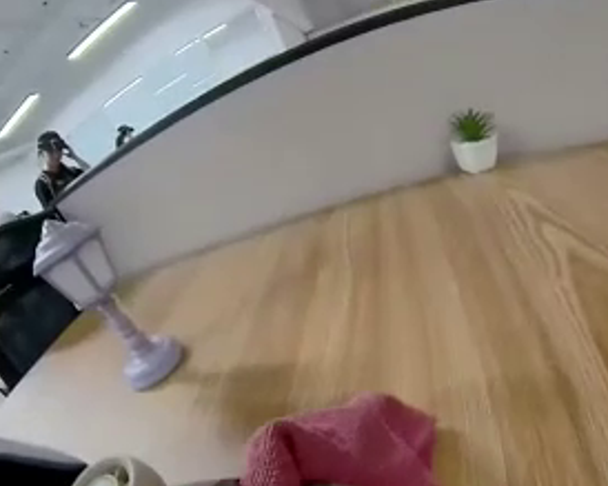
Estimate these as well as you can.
Measured from the camera, is pixel (x=444, y=280) farther than pixel (x=207, y=72)? Reply YES or NO.
NO.
Can you tell me which is farther away, pixel (x=562, y=236) or pixel (x=280, y=81)?
Pixel (x=280, y=81).
Figure out whether pixel (x=72, y=112) or pixel (x=493, y=158) is nearer the camera.
Pixel (x=493, y=158).
Camera-to-pixel (x=464, y=385) range?
19.0 cm.
